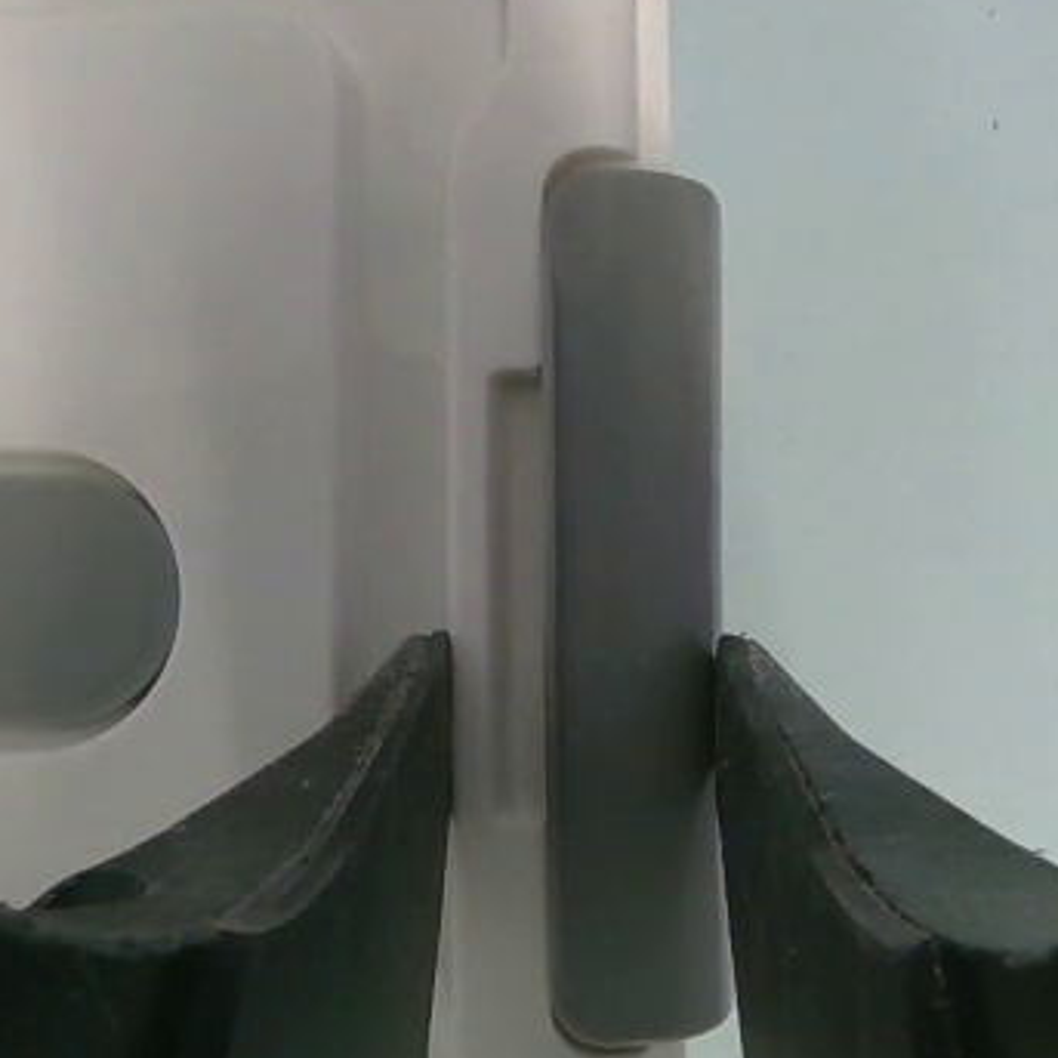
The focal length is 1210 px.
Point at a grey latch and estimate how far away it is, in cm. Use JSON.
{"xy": [630, 232], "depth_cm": 15.2}
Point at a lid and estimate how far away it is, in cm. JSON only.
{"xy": [75, 161], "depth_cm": 16.1}
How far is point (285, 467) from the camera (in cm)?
15.7
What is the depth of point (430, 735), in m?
0.119
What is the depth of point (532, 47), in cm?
15.7
